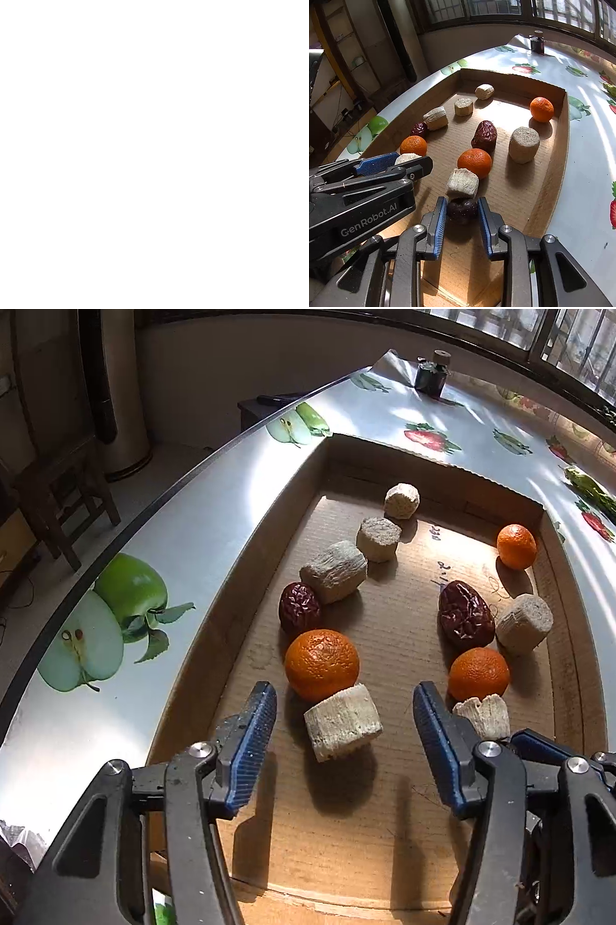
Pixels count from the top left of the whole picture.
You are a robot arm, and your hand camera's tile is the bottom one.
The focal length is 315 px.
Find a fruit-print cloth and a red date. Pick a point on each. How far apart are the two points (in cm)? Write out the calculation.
Fruit-print cloth: pixel (602, 568), depth ≈ 26.6 cm
Red date: pixel (299, 607), depth ≈ 15.2 cm
Offset across the image ≈ 31.7 cm
Depth offset = 26.6 - 15.2 = 11.4 cm
Total distance = √(offset across the image² + depth offset²) = √(31.7² + 11.4²) = 33.7 cm
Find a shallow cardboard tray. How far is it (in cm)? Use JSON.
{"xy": [270, 521], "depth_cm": 16.9}
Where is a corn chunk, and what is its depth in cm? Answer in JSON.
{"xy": [343, 724], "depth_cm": 11.4}
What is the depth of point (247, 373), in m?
1.106
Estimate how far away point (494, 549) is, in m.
0.235
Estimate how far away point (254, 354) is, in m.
1.024
